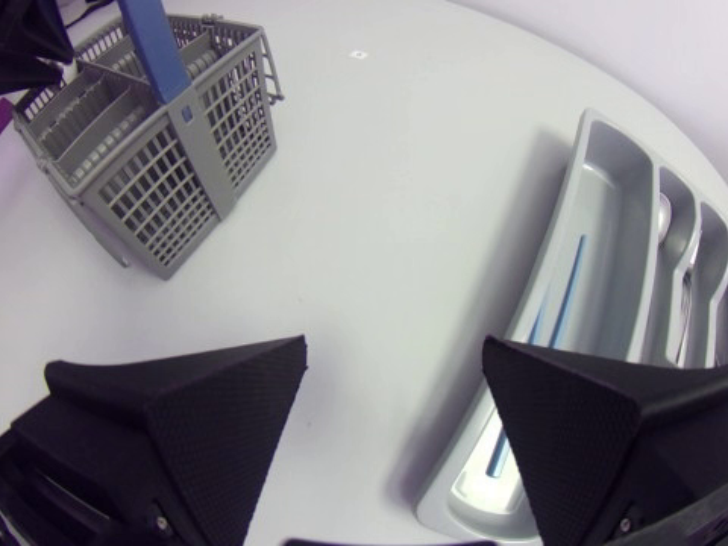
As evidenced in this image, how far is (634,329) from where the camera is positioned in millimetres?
171

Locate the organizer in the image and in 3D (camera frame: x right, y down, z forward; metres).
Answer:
(618, 213), at (0.238, -0.055, 0.258)

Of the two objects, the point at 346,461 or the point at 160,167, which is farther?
the point at 346,461

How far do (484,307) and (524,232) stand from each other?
76mm

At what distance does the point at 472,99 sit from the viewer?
31.6cm

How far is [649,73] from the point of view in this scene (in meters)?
0.349

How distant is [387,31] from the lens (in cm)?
37.0

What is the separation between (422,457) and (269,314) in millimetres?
133

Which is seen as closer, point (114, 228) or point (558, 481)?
point (558, 481)

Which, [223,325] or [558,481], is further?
[223,325]

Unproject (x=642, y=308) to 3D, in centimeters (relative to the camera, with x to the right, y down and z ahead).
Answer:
(18.4, 2.7, 17.5)

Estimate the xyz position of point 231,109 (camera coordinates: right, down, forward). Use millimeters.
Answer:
(-85, -99, 187)

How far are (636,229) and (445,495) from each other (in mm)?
248

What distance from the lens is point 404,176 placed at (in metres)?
0.269

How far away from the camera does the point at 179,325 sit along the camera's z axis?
21.5 cm

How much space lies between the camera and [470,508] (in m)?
0.171

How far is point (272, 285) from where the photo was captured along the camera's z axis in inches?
9.03

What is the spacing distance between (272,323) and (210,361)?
0.153 m
